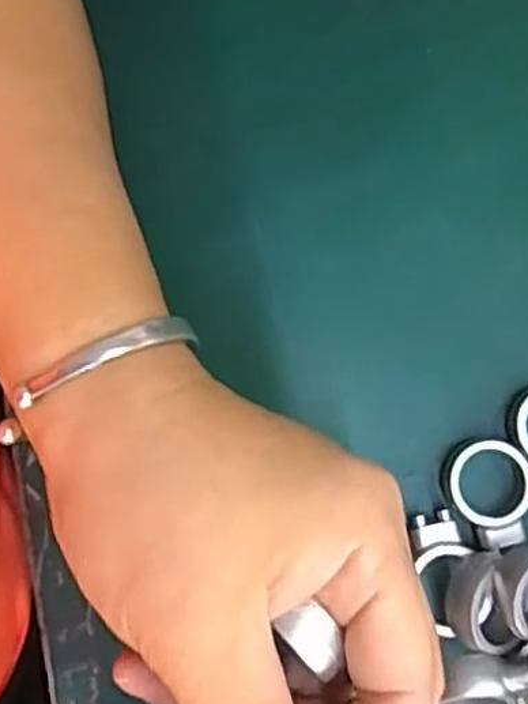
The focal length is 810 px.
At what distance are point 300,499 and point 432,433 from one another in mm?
93

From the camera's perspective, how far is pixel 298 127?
27.2 cm

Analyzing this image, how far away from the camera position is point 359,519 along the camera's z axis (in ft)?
0.596

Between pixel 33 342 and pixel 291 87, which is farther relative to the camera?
pixel 291 87

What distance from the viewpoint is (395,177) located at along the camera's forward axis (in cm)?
26.6

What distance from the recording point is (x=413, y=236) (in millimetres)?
264

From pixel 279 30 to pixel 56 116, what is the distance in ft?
0.333

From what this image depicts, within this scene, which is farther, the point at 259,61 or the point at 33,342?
the point at 259,61

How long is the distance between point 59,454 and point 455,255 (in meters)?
0.142

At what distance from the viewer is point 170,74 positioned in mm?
274

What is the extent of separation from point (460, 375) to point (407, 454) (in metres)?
0.030

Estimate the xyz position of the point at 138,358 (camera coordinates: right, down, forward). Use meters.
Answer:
(-0.029, 0.001, 0.192)

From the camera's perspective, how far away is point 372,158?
26.7 cm

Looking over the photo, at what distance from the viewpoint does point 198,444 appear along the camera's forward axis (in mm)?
180

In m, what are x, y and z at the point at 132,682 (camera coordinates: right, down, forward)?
(-0.030, 0.076, 0.203)

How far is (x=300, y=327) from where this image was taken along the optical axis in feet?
0.875

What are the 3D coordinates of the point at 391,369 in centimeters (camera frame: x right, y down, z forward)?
(4.2, 0.5, 26.4)

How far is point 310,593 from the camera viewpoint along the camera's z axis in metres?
0.183

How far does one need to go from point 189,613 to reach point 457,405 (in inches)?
4.77

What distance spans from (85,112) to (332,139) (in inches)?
3.57
